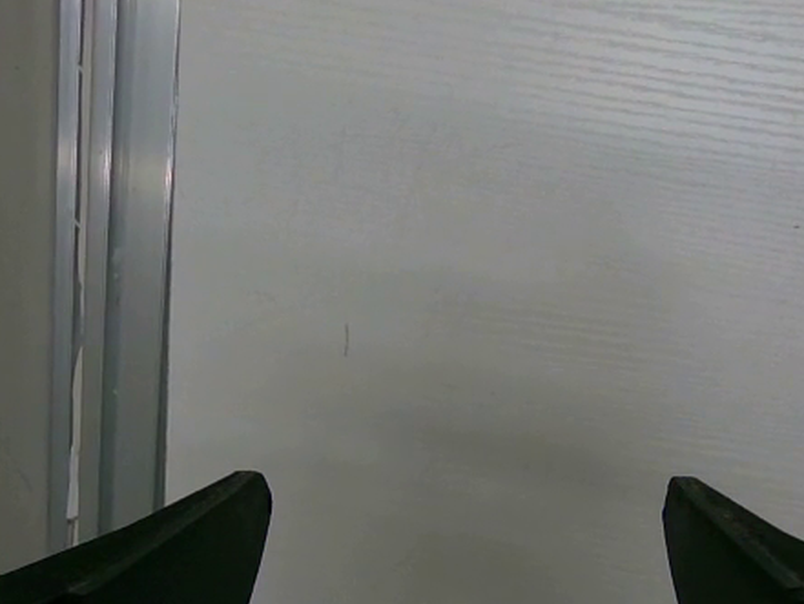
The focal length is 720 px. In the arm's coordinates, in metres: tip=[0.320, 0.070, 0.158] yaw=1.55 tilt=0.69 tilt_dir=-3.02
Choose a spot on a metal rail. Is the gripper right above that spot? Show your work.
Metal rail: pixel (110, 239)
Going straight down, the gripper lands at: (518, 378)
Error right in the image ≈ -0.177 m
Error up in the image ≈ 0.056 m
Image right, in the arm's axes = (cos(yaw), sin(yaw)) = (cos(1.55), sin(1.55)) = (0.021, 1.000)
Image up, in the arm's axes = (-sin(yaw), cos(yaw)) = (-1.000, 0.021)
Move = error right * image right + error up * image up = -0.177 * (0.021, 1.000) + 0.056 * (-1.000, 0.021) = (-0.060, -0.176) m
Target = tip + move = (0.320, 0.070) + (-0.060, -0.176) = (0.260, -0.106) m
Distance to move = sqrt((-0.060)^2 + (-0.176)^2) = 0.186 m
Lined up (within 0.02 m)? 0.186 >= 0.02, so no
